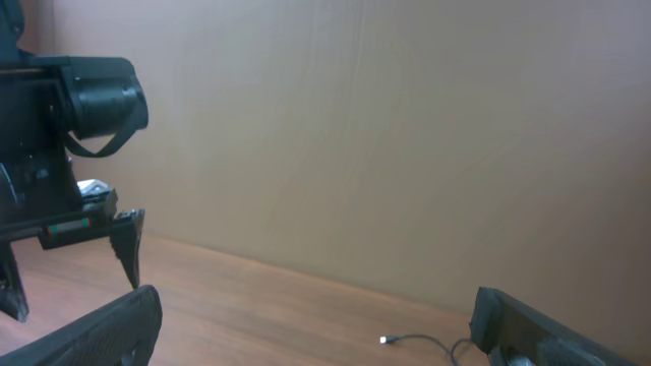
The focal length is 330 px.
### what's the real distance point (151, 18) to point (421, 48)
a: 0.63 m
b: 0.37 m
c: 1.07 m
a

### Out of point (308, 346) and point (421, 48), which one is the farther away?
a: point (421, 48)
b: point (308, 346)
a

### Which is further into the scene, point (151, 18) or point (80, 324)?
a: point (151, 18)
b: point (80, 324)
a

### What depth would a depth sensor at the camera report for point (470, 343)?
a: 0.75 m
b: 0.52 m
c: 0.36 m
b

